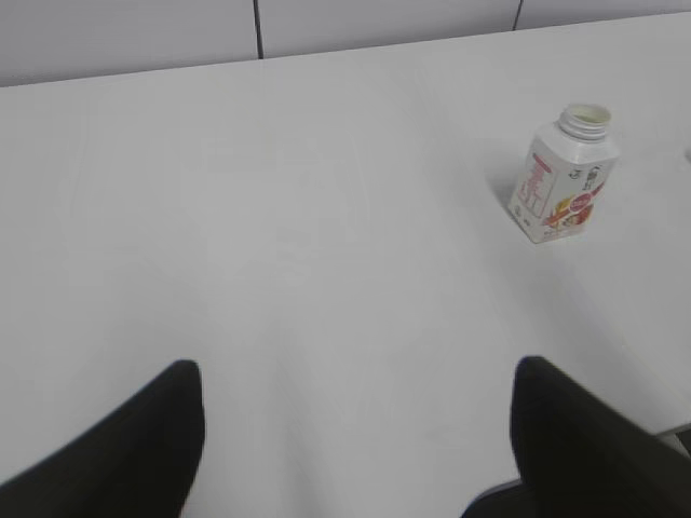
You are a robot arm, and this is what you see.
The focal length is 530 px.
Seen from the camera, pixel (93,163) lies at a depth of 52.0 cm.
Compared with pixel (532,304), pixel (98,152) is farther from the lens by 11.3 cm.
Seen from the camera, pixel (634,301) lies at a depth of 42.4 cm.
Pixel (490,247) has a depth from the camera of 45.9 cm.
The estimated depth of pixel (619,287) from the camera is 43.3 cm.
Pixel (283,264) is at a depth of 43.9 cm.
